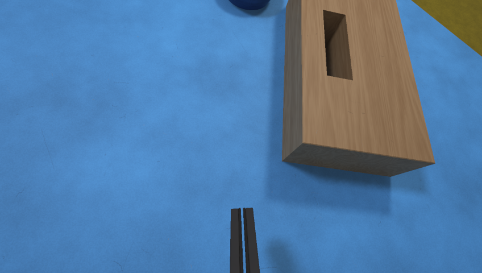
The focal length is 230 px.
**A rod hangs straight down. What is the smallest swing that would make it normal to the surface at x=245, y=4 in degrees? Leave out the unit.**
74

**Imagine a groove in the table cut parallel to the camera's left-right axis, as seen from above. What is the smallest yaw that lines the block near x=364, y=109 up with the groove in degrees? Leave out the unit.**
85

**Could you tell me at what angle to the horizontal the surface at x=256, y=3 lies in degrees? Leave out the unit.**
77

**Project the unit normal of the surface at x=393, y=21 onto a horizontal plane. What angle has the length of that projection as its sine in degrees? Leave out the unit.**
0

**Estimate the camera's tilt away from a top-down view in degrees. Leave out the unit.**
24

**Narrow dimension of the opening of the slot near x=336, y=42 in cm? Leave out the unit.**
1.9

